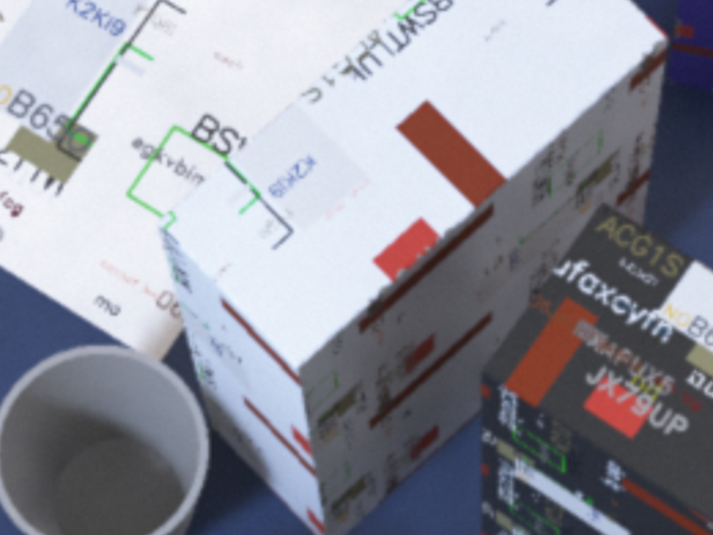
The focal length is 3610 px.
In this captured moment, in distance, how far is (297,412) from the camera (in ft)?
3.744

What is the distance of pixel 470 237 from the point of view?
111.5 centimetres

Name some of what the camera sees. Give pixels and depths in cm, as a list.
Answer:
- cup (100,456): 131.8 cm

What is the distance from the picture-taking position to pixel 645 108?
1157 mm

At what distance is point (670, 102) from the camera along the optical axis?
4.450 feet

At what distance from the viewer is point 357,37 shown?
1.368 m

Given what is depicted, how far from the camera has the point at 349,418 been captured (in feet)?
3.867
